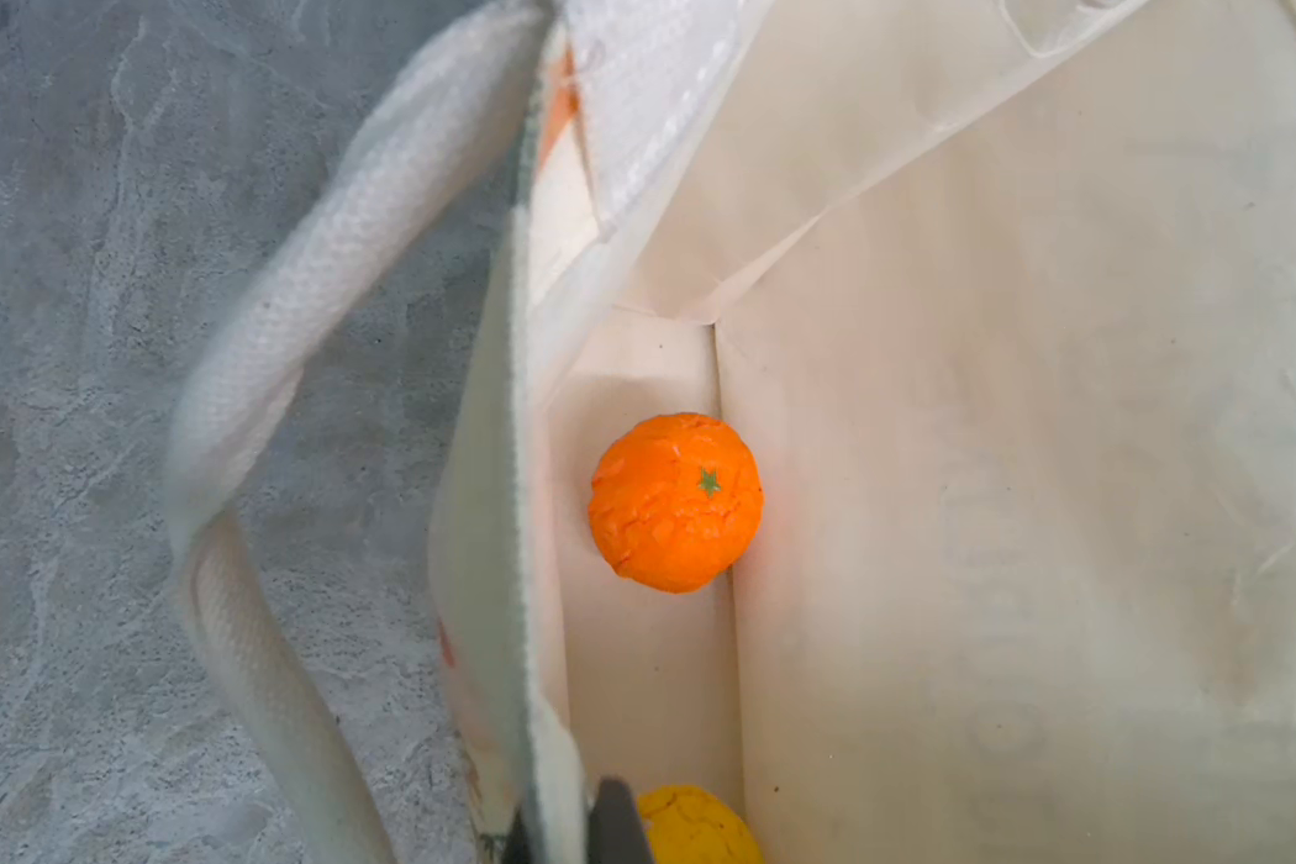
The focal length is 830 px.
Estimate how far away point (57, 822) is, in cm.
29.8
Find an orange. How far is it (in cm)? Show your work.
Position in the image: (677, 490)
Edges: (605, 557), (746, 446)
Size in pixels = sqrt((746 - 605)^2 + (557 - 446)^2) = 179 px
Actual size ≈ 7.0 cm
Depth = focal length * actual size / size in pixels = 830 * 7.0 / 179 = 32.5 cm
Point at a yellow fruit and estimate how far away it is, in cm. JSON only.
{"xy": [701, 846], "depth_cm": 28.6}
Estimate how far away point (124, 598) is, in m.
0.33
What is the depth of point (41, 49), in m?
0.43
